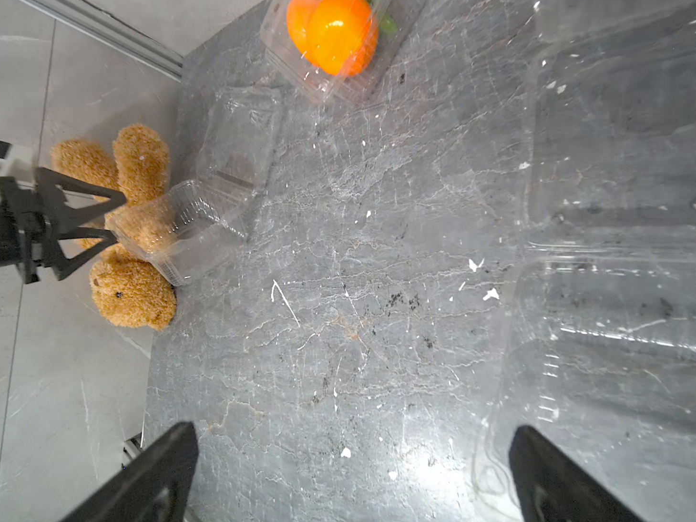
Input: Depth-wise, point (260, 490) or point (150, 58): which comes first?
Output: point (260, 490)
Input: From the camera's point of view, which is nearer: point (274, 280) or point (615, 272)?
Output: point (615, 272)
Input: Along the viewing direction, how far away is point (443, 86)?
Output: 27.0 cm
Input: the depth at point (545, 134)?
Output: 21.9 cm
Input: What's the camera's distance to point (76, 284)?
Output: 57.3 cm
